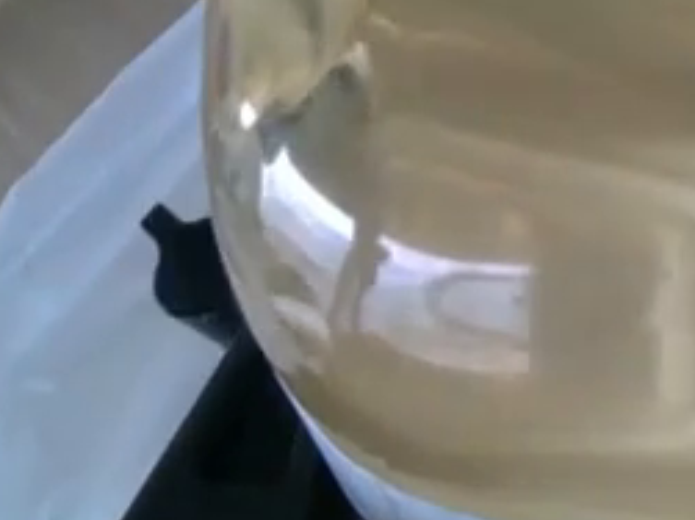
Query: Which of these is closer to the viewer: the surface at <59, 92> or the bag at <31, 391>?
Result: The bag at <31, 391>.
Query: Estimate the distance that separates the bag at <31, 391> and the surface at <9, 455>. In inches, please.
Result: 0.8 inches.
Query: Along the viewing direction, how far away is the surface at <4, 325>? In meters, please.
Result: 0.288 meters.
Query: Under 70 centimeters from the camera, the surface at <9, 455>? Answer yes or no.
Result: Yes.
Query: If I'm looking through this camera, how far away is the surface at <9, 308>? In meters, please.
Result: 0.289 meters.
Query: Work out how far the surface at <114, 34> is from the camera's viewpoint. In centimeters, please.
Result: 57.9 centimeters.
